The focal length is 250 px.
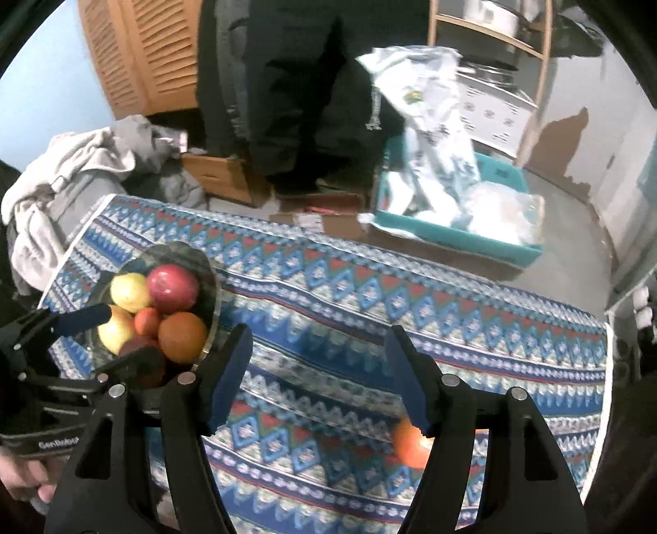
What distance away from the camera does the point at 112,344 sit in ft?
0.807

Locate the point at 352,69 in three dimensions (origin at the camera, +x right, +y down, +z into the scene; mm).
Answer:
(66, -371, 370)

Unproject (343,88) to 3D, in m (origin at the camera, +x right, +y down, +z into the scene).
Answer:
(0.053, -0.365, 0.429)

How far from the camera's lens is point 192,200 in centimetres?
88.9

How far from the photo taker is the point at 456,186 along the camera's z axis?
0.411m

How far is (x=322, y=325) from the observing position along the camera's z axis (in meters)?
0.291

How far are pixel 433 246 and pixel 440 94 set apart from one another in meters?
0.308

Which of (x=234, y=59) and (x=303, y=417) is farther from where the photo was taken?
(x=234, y=59)

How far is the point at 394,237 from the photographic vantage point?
1.464 ft

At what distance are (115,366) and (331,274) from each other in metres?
0.261

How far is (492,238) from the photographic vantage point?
365 mm

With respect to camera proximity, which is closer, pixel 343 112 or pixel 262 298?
pixel 262 298

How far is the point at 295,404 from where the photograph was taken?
0.244 m

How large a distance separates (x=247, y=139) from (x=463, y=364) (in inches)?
23.38

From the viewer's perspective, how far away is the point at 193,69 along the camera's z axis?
48.6cm

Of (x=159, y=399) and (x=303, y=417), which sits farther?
(x=303, y=417)

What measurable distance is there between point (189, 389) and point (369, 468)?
24.7cm
